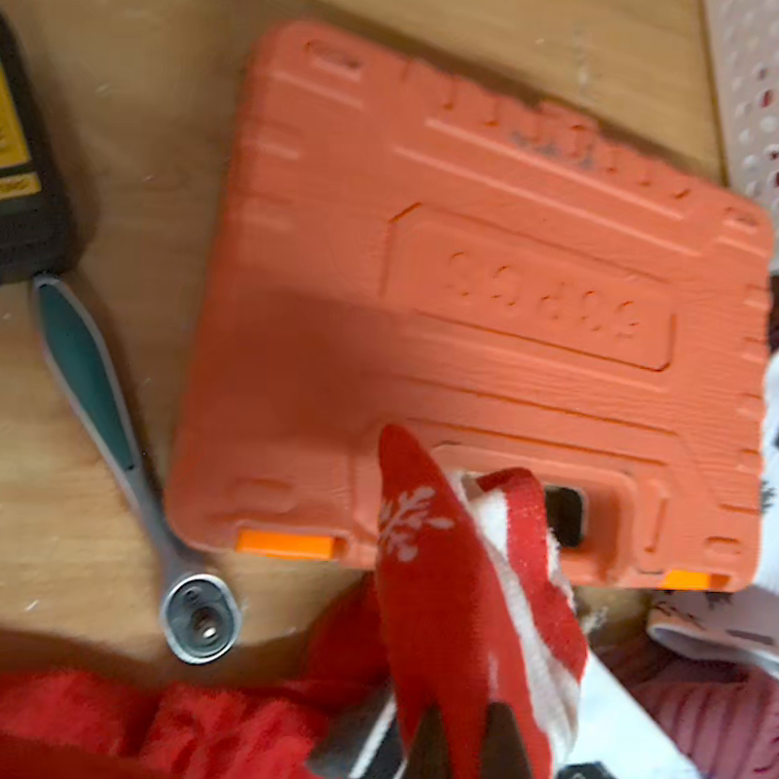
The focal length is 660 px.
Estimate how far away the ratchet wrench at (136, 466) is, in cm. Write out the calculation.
Actual span ≈ 14.6 cm
Opposite edges: (58, 277), (217, 660)
Span in pixels = sqrt((217 - 58)^2 + (660 - 277)^2) = 415 px
Depth = focal length * actual span / span in pixels = 660 * 14.6 / 415 = 23.2 cm
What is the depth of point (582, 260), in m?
0.29
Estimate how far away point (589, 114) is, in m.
0.37
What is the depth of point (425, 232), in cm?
25.7
